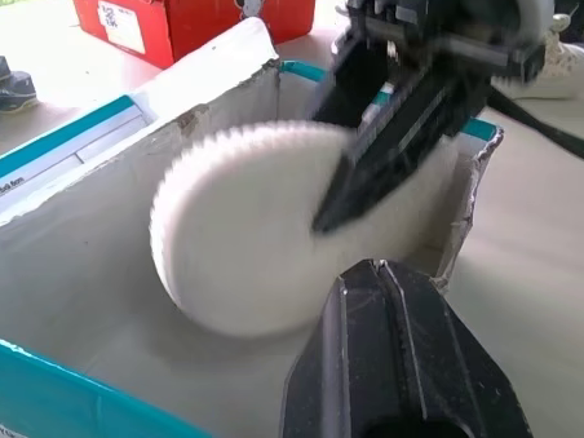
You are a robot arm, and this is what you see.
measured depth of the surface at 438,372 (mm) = 60
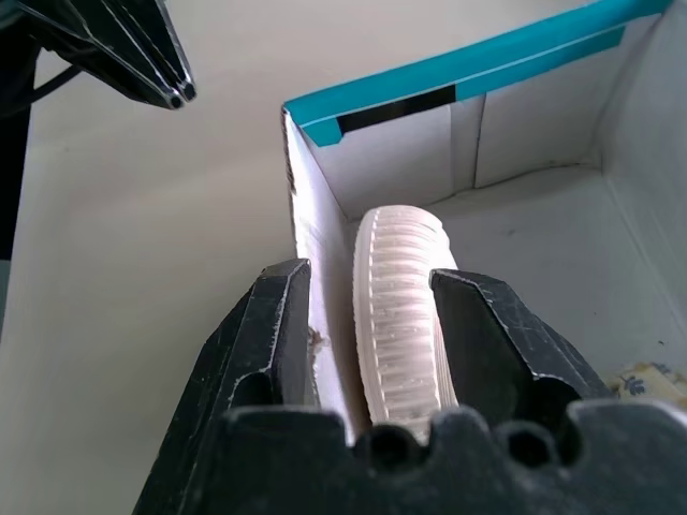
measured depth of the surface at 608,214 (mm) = 188
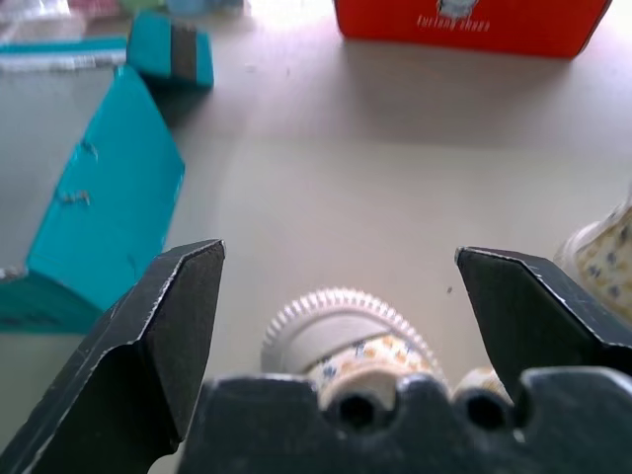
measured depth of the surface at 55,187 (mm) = 163
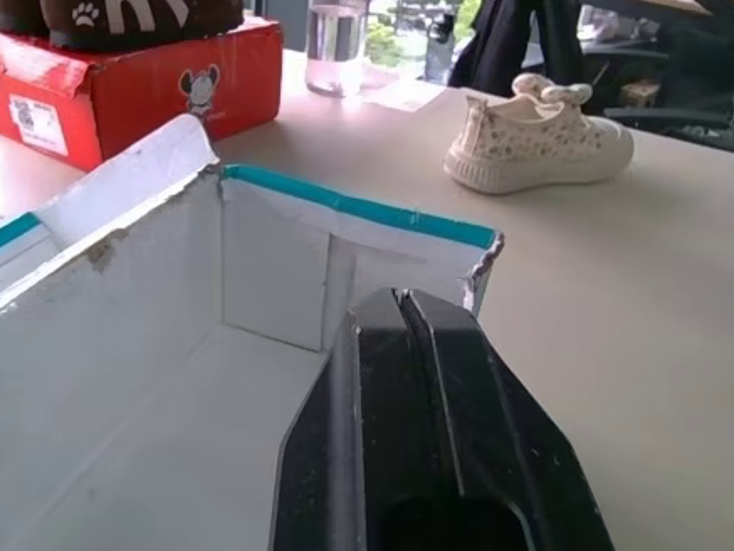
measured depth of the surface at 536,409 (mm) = 68
